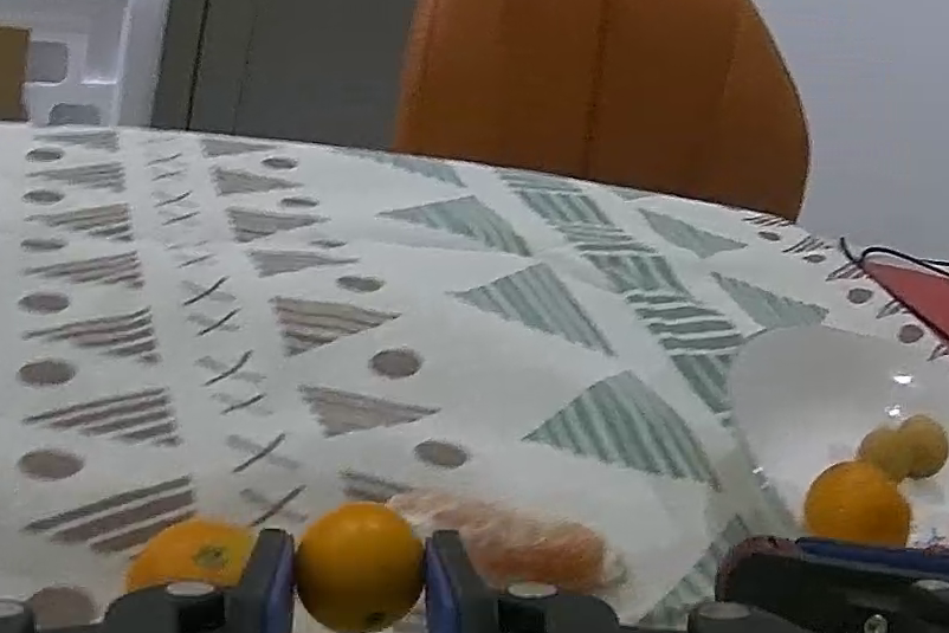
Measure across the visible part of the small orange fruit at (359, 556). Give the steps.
Actual span ≈ 2.1 cm
Endpoints: (359, 503), (359, 632)
Span in the image = 632 − 503 = 129 px
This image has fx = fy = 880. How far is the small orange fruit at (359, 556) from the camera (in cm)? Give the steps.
Distance = focal length × actual span / span in the image = 880 × 2.1 / 129 = 14.3 cm
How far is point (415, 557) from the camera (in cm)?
14.0
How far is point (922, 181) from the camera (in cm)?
99.9
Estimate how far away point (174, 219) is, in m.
0.40
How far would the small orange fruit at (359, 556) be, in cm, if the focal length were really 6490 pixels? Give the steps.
Distance = focal length × actual span / span in the image = 6490 × 2.1 / 129 = 105.7 cm
